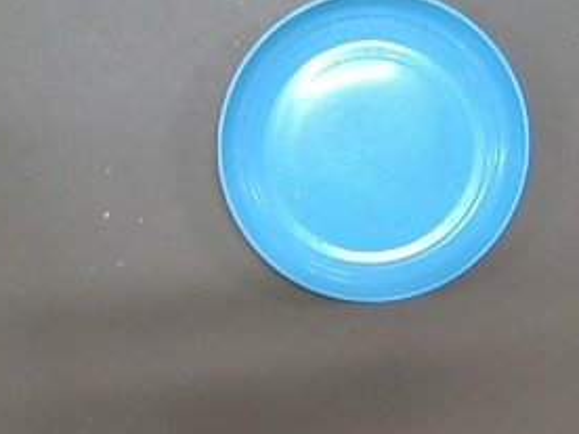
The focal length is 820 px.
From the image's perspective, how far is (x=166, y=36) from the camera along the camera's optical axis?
532 millimetres

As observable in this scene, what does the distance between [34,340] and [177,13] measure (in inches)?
9.47

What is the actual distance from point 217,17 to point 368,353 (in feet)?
0.812

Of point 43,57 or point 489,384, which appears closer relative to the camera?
point 43,57

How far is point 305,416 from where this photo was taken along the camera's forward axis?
56.5cm

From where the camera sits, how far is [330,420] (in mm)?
566

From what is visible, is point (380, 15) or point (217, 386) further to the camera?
point (217, 386)

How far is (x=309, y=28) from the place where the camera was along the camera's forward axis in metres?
0.519

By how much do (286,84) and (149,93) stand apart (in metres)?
0.090

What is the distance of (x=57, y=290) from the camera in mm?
549

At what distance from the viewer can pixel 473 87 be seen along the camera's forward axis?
53.0 centimetres

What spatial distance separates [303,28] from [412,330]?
216 millimetres

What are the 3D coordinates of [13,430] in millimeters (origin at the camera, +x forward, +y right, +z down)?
(560, -192, 149)

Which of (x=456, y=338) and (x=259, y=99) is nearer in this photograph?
(x=259, y=99)

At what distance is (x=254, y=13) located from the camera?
20.98 inches

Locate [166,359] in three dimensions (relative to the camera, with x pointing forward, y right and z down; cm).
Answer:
(55.7, -8.5, 9.8)

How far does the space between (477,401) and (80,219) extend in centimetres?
30.1

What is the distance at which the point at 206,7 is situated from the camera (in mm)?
531

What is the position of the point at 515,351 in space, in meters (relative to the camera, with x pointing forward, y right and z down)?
(0.564, 0.157, 0.094)

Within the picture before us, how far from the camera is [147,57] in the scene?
53.4 centimetres

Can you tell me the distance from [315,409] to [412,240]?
137 mm
